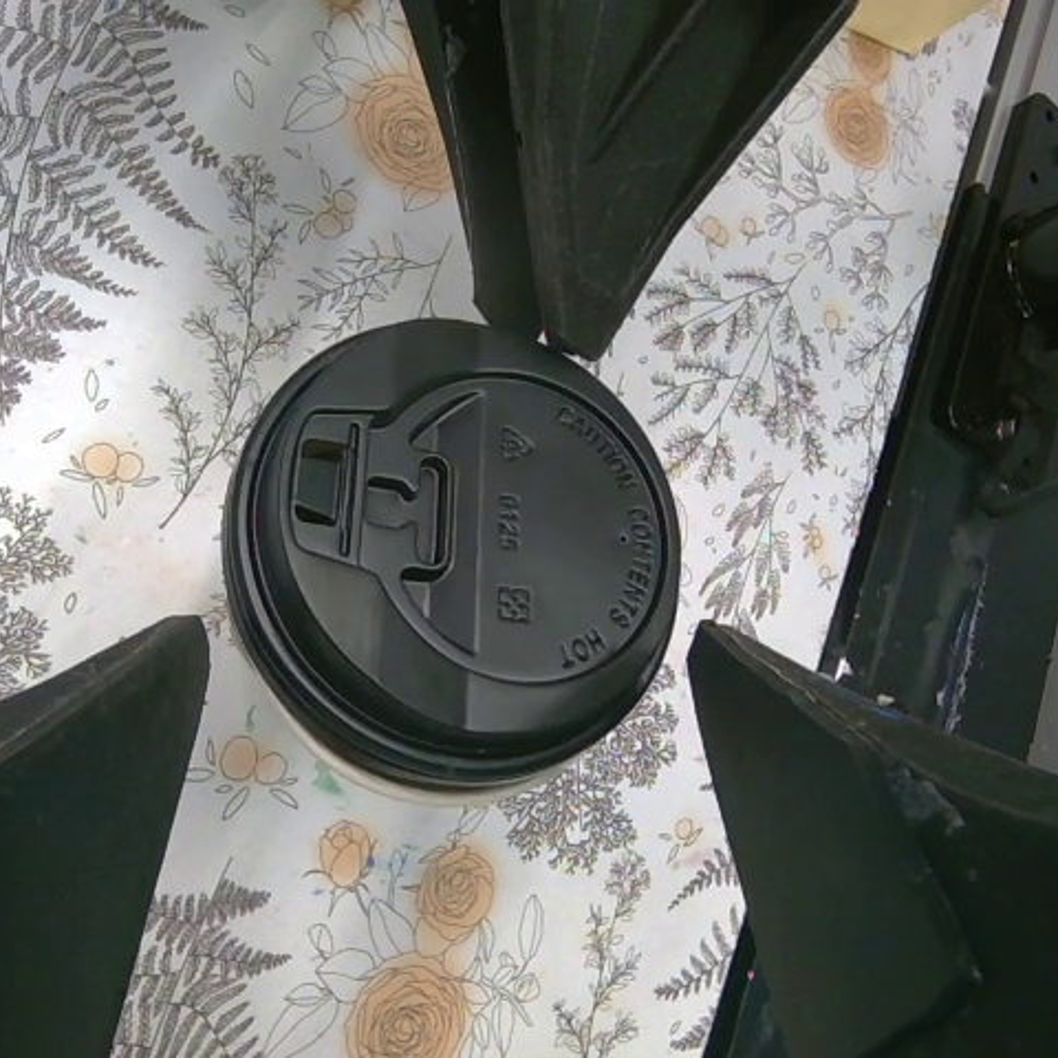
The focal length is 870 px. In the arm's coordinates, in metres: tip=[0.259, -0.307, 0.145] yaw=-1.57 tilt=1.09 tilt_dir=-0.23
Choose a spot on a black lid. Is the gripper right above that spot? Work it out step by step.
Black lid: at (452, 552)
Where the gripper would land: (448, 641)
Gap right in the picture ≈ -0.004 m
Gap up in the picture ≈ 0.014 m
Picture right, in the arm's axes = (cos(yaw), sin(yaw)) = (cos(-1.57), sin(-1.57)) = (0.001, -1.000)
Picture up, in the arm's axes = (-sin(yaw), cos(yaw)) = (1.000, 0.001)
Move = gap right * picture right + gap up * picture up = -0.004 * (0.001, -1.000) + 0.014 * (1.000, 0.001) = (0.014, 0.004) m
Target = tip + move = (0.259, -0.307) + (0.014, 0.004) = (0.273, -0.303) m
Distance to move = sqrt(0.014^2 + 0.004^2) = 0.015 m
Lined up (within 0.02 m)? 0.015 < 0.02, so yes
